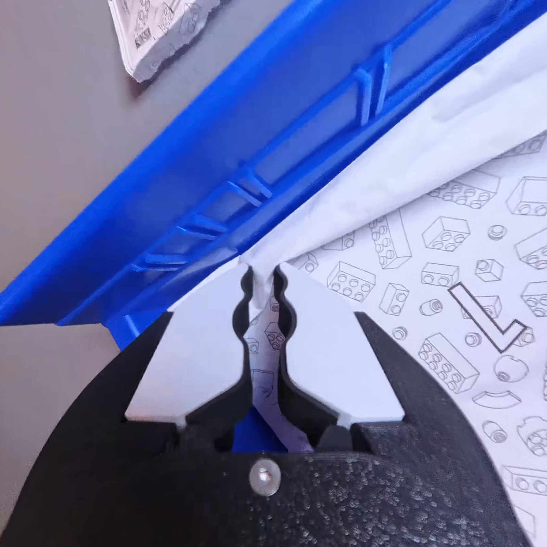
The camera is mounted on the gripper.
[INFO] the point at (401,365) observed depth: 3 inches
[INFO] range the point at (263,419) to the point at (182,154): 6 inches
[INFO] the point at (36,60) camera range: 8 inches
